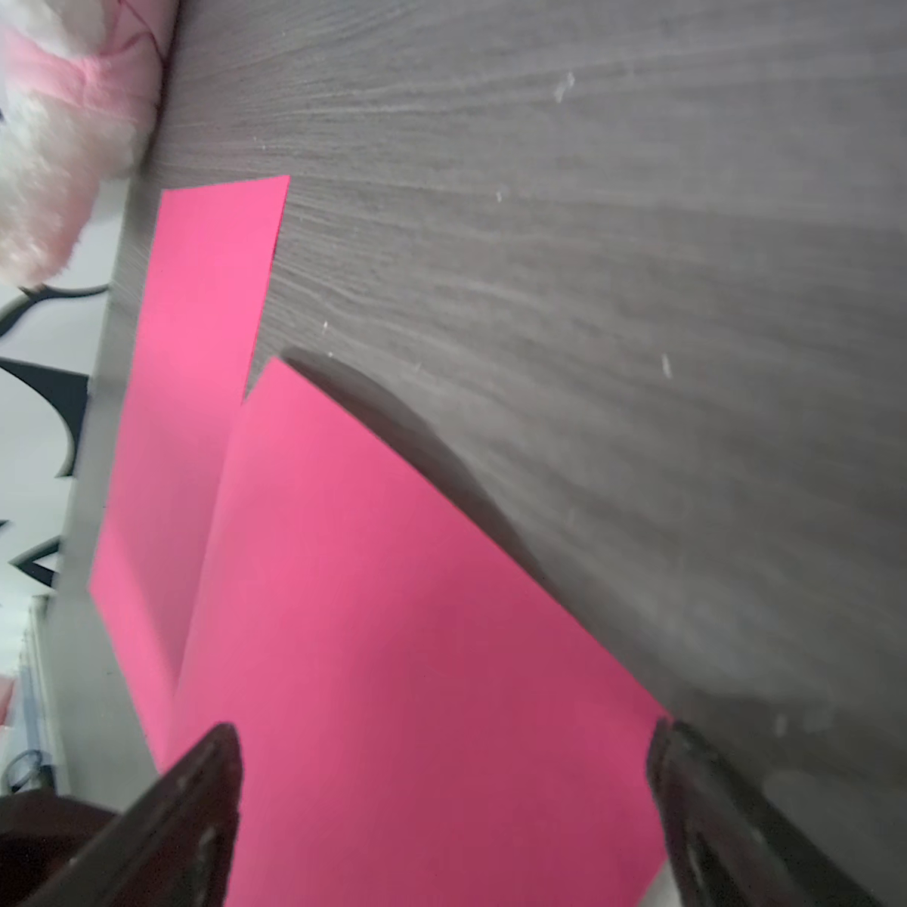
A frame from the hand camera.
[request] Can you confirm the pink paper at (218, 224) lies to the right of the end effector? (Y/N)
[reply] N
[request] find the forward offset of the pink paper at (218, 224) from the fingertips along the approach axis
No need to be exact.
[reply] Around 24 centimeters
